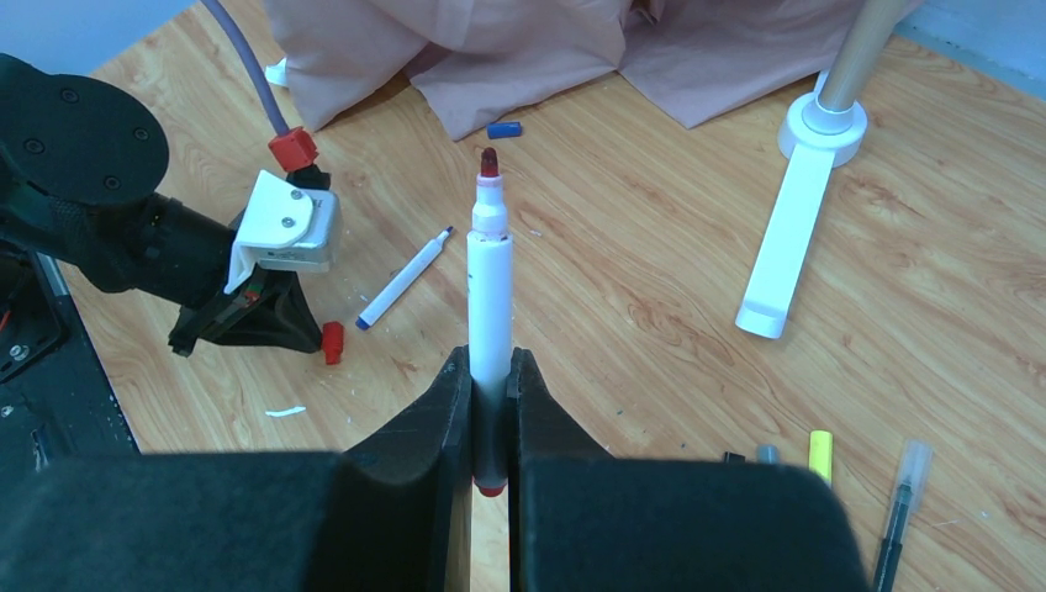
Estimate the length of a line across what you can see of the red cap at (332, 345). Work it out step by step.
Physical size ≈ 3.4 cm
Endpoints: (332, 322), (332, 364)
Size in the image = 364 − 322 = 42 px
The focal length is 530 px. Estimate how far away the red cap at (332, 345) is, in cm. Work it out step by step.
Depth = focal length × physical size ÷ size in the image = 530 × 3.4 ÷ 42 = 42.9 cm
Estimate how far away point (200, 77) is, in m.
0.603
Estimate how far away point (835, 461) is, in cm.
32.9
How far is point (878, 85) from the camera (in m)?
0.437
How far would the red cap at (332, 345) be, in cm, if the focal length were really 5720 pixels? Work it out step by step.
Depth = focal length × physical size ÷ size in the image = 5720 × 3.4 ÷ 42 = 463.0 cm
